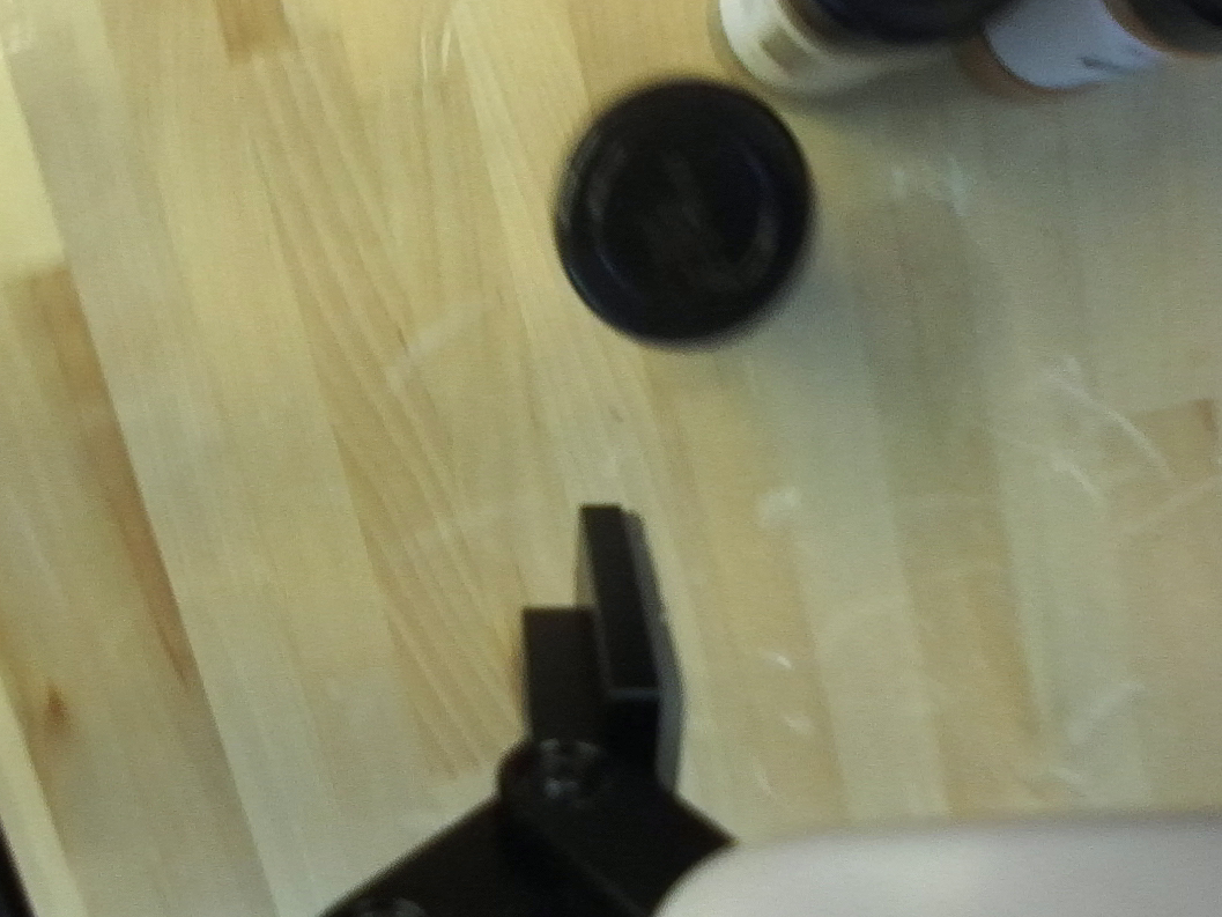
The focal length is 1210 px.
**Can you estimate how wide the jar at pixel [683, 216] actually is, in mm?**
44 millimetres

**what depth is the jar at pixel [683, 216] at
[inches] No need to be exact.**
8 inches

